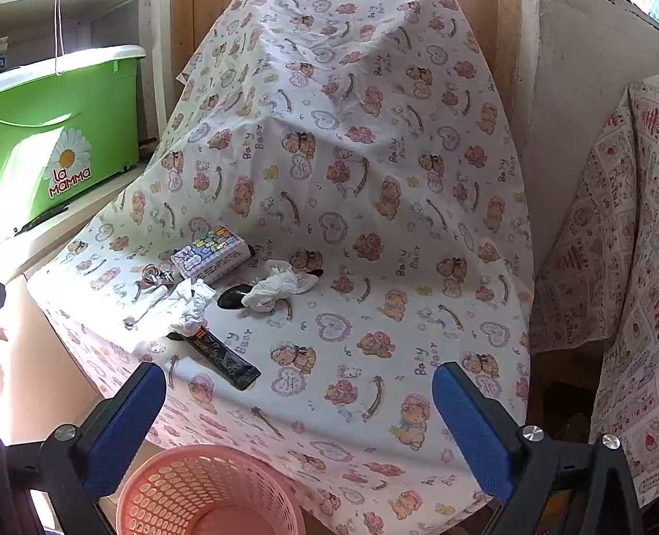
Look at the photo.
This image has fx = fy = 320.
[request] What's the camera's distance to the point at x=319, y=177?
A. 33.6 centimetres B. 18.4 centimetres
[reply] A. 33.6 centimetres
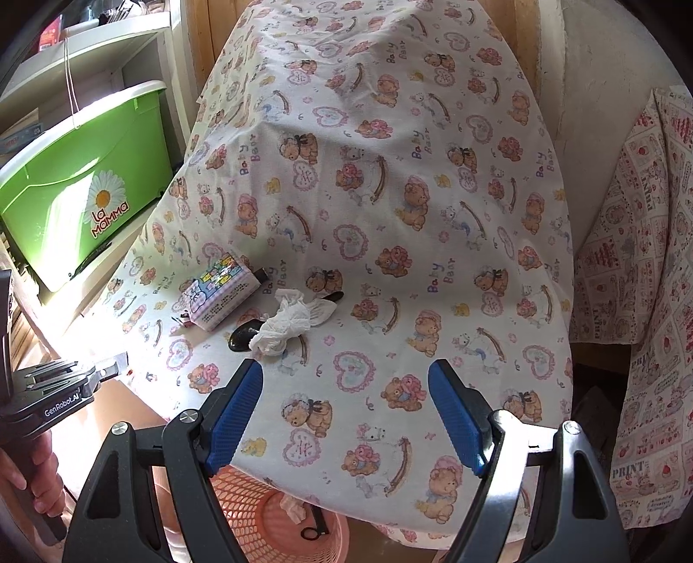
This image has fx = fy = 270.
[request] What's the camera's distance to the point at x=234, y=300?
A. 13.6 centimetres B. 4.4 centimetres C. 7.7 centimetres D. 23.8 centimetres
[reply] D. 23.8 centimetres
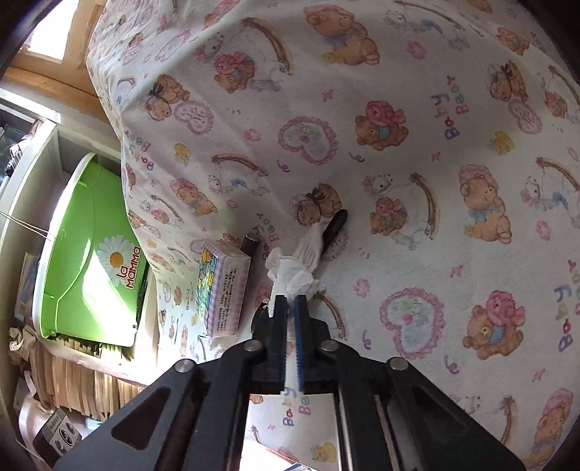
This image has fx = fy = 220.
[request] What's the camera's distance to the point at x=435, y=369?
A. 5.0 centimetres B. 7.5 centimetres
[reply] B. 7.5 centimetres
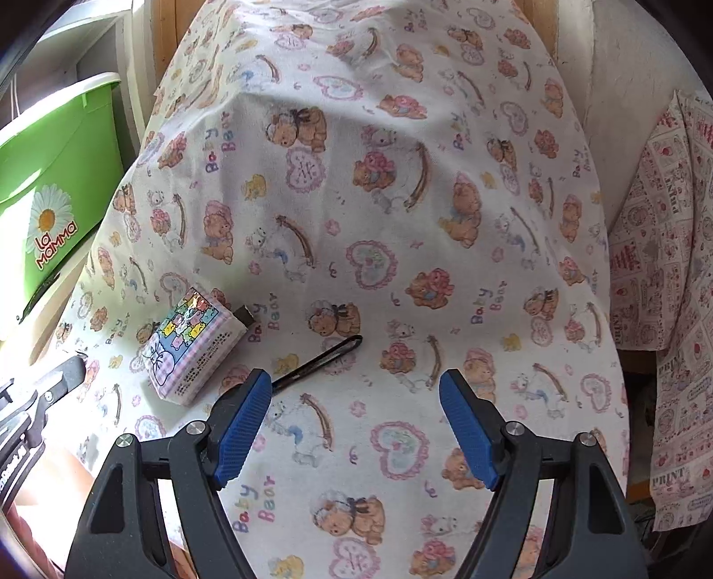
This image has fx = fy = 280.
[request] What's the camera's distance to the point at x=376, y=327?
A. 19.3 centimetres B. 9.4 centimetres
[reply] A. 19.3 centimetres
